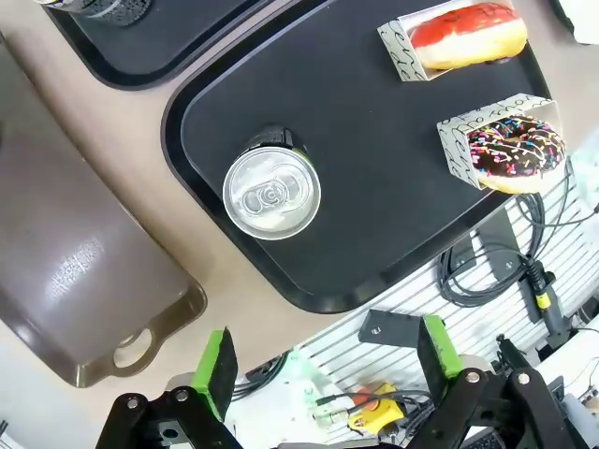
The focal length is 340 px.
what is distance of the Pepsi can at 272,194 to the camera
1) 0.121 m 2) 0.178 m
2
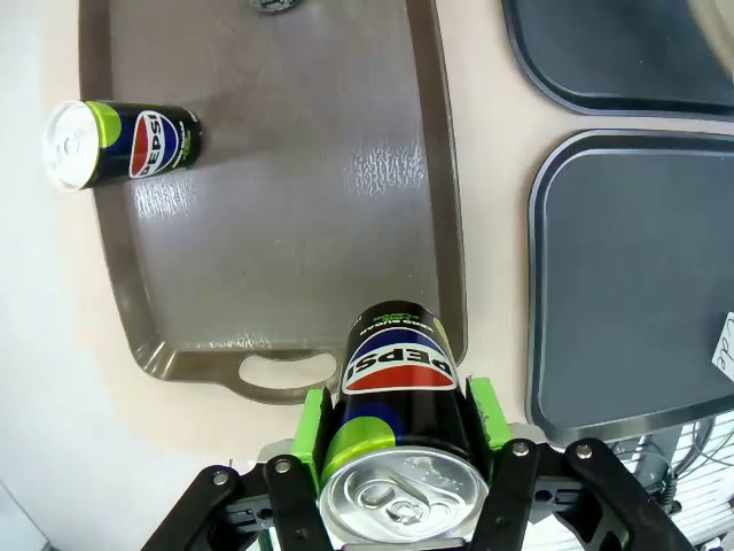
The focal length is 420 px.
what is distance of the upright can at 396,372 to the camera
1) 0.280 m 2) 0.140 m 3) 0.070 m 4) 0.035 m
2
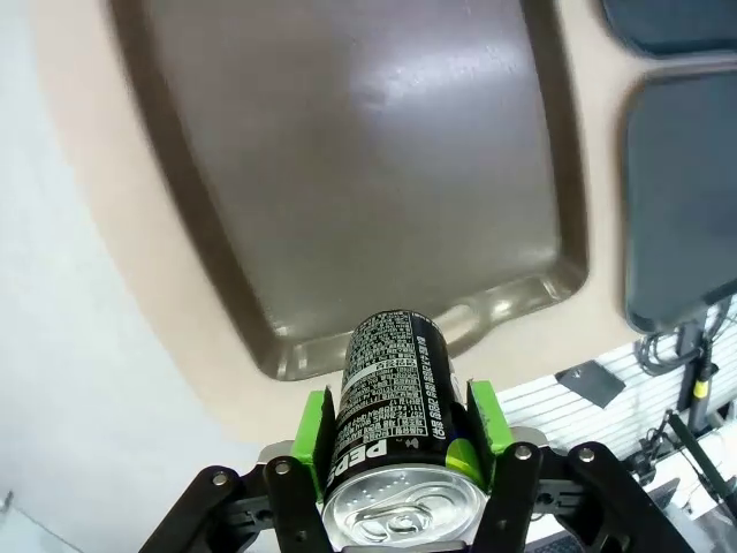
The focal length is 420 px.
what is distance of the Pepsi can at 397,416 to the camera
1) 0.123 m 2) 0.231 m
1
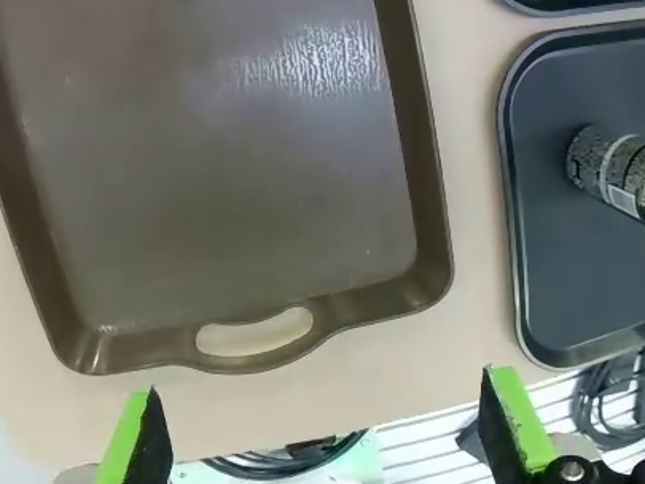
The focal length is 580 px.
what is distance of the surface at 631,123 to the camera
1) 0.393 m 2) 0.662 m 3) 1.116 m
1
